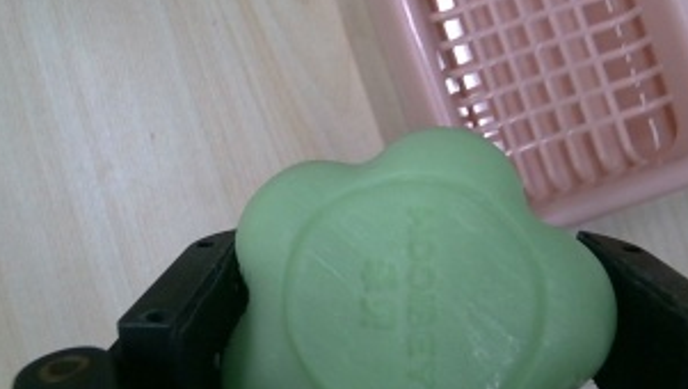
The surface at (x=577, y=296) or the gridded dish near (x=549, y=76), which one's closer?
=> Between the gridded dish near (x=549, y=76) and the surface at (x=577, y=296), the one more in the foreground is the surface at (x=577, y=296).
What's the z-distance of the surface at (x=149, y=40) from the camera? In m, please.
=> In this image, the depth of the surface at (x=149, y=40) is roughly 0.18 m.
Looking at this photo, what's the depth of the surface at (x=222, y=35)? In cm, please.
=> From the viewpoint of this photo, the surface at (x=222, y=35) is 18 cm away.
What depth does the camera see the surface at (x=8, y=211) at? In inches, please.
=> The surface at (x=8, y=211) sits 7 in from the camera.
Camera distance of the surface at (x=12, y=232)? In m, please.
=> Along the camera's viewing axis, the surface at (x=12, y=232) is 0.18 m out.
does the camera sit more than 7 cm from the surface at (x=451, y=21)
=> Yes
